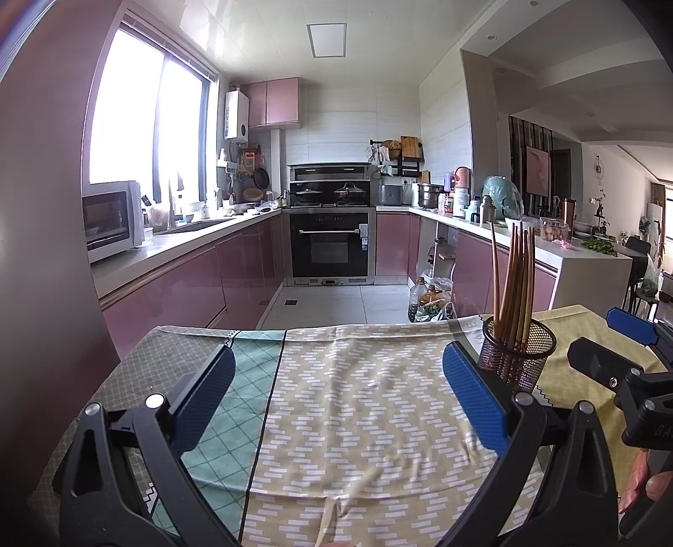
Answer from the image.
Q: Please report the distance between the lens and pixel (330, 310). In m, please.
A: Depth: 2.127 m.
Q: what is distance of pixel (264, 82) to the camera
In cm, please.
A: Pixel (264, 82) sits about 222.3 cm away.
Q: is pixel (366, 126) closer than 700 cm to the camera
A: yes
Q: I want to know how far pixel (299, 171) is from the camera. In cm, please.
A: I'd say 272.4 cm.
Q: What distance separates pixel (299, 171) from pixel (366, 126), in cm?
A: approx 94.3 cm
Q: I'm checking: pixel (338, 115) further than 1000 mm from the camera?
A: yes
